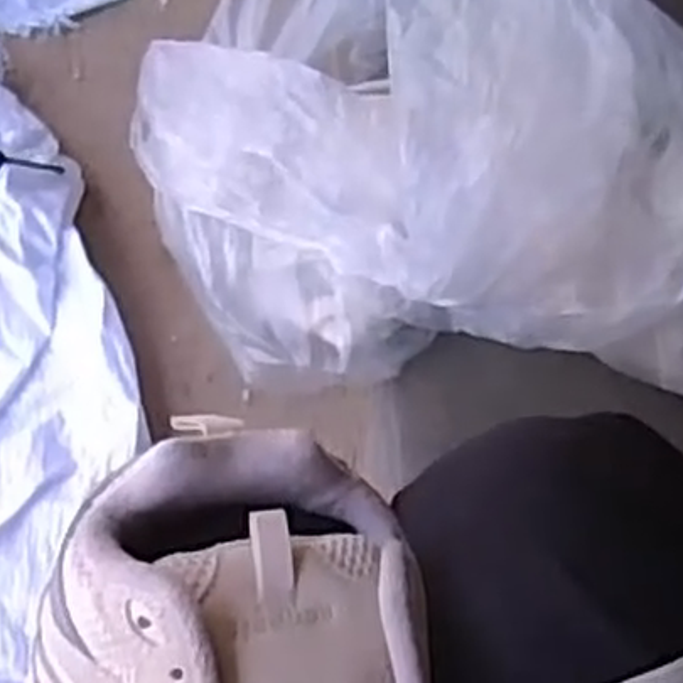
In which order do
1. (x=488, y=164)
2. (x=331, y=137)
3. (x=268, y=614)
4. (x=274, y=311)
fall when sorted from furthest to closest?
1. (x=274, y=311)
2. (x=331, y=137)
3. (x=488, y=164)
4. (x=268, y=614)

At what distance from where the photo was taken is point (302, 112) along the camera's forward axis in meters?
0.743

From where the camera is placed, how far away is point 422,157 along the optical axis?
0.693 m

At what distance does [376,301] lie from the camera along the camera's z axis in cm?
78.9

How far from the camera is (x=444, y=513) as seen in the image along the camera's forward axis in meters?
0.402

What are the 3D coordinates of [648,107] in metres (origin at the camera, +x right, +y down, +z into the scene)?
(0.186, -0.142, 0.691)

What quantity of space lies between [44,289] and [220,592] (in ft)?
1.806

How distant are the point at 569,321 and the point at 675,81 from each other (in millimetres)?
161

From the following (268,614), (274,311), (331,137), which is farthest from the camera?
(274,311)

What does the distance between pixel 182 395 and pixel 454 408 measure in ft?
0.662

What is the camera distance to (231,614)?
1.102 feet

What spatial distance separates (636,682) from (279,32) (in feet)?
2.029

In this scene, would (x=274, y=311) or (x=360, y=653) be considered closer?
(x=360, y=653)

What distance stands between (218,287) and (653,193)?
1.042 feet

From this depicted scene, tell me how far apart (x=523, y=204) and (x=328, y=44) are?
0.929 ft

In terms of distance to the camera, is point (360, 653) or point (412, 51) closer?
point (360, 653)

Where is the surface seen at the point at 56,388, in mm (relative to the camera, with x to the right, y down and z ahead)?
(-205, 34, 846)

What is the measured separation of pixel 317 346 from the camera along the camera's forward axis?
811 mm

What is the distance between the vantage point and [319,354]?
2.660 ft

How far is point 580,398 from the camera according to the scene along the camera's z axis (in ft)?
2.777

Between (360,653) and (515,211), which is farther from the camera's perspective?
(515,211)

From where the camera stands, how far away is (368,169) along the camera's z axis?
74.0 cm

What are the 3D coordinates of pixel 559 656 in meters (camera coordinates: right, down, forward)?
(0.067, 0.097, 0.359)
